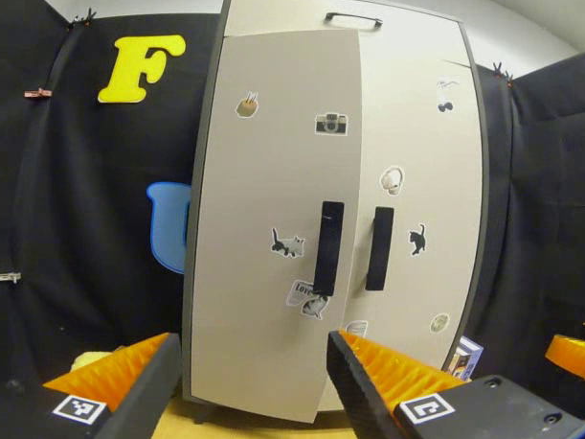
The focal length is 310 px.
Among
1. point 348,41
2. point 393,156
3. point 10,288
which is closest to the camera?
point 348,41

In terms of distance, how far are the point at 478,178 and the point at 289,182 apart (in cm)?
34.2

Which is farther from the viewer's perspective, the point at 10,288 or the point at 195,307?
the point at 10,288

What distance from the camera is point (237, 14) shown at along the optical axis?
1.551ft

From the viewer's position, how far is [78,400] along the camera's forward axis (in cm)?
6.3

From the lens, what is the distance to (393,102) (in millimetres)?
452

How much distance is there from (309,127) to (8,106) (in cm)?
98.1

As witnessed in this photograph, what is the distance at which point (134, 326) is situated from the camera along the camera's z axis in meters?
0.825

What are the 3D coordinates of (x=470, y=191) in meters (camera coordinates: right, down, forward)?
(0.312, -0.047, 0.466)

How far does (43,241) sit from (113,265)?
0.910ft

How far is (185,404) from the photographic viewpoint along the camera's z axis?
1.924ft

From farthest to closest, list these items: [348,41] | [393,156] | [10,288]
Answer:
[10,288] > [393,156] > [348,41]

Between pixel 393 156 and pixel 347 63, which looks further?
pixel 393 156

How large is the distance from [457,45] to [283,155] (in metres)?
0.469

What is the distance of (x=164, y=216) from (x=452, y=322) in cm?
79.0

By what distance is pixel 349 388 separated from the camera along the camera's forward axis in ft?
0.344

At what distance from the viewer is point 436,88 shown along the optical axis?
457 millimetres

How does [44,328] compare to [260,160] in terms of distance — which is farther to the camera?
[44,328]

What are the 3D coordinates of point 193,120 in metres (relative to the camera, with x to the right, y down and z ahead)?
(-0.296, -0.341, 0.849)

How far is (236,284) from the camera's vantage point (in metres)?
0.443

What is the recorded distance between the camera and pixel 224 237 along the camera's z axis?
0.450m

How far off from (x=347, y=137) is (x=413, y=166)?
141 mm

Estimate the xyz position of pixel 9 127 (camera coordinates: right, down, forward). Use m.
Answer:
(-0.902, -0.313, 0.619)
